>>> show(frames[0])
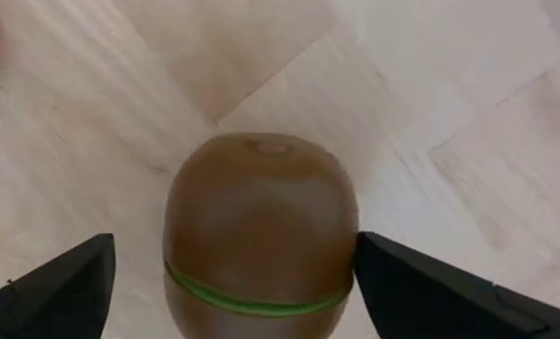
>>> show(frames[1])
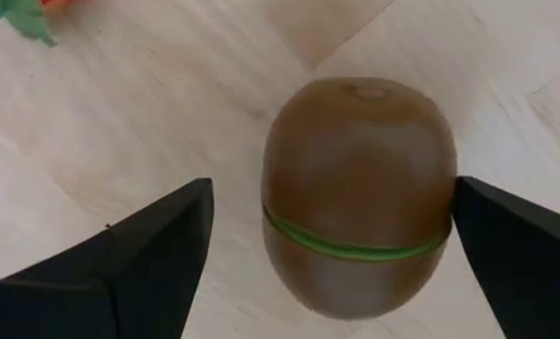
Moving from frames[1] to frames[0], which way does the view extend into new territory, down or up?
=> up
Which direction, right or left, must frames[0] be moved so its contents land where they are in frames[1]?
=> right
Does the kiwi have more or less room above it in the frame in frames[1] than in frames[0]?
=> less
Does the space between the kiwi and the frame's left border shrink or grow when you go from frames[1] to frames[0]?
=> shrink
